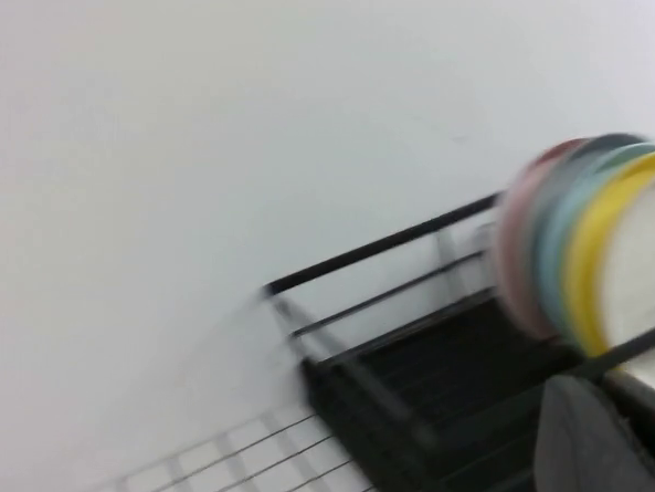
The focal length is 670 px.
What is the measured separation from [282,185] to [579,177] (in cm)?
24.8

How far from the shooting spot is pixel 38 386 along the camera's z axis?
563mm

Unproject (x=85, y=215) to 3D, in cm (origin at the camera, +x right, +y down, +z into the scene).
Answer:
(-19.2, -2.5, 54.0)

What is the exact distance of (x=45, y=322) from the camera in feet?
1.81

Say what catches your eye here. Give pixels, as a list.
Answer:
- rack (422, 391)

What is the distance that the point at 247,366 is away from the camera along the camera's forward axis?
642 mm

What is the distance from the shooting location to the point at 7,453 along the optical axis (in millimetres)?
570

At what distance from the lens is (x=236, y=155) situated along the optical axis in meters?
0.58

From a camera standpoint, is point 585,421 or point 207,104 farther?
point 207,104

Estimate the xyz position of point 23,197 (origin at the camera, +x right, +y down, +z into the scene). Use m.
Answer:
(-0.231, -0.037, 0.519)

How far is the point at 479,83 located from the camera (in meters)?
0.65

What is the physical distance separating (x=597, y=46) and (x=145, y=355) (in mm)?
542

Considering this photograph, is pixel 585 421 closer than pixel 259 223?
Yes

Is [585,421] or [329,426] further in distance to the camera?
[329,426]

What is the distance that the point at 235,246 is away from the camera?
59.9cm

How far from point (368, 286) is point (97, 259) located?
0.847ft

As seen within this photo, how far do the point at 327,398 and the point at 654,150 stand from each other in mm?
344

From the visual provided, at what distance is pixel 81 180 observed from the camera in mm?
532
